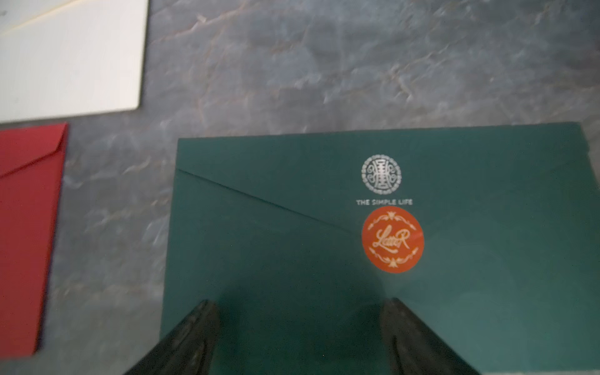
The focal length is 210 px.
sideways and up-down gripper shift to the white envelope near (64, 65) - Left 0.135 metres, up 0.093 metres.
the white envelope near (64, 65) distance along gripper axis - 0.076 metres.
TCP aim correction toward the dark green envelope near (260, 243) - Left 0.018 metres, up 0.021 metres.
forward reach from the fingertips to the dark green envelope near (260, 243) - 0.017 metres.
